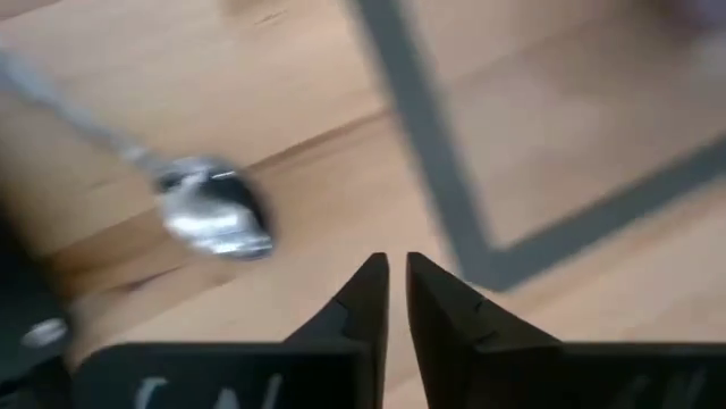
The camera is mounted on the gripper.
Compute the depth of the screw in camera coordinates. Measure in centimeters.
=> around 15.6 centimeters
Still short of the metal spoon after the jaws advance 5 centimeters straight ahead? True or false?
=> true
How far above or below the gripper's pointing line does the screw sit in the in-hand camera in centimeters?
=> down: 4.7 centimeters
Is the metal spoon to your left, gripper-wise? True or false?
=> true
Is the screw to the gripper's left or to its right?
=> left
